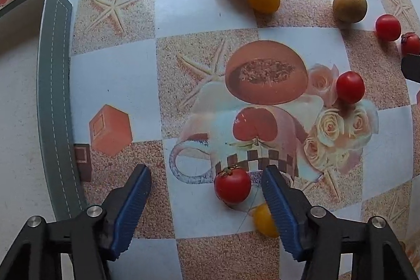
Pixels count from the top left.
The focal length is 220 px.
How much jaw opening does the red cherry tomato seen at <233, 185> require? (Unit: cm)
roughly 2.0 cm
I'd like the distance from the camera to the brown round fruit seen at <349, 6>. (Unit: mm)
roughly 111 mm
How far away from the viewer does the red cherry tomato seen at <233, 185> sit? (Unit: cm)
roughly 10.9 cm
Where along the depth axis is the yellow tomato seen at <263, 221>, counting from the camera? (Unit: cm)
roughly 10.6 cm
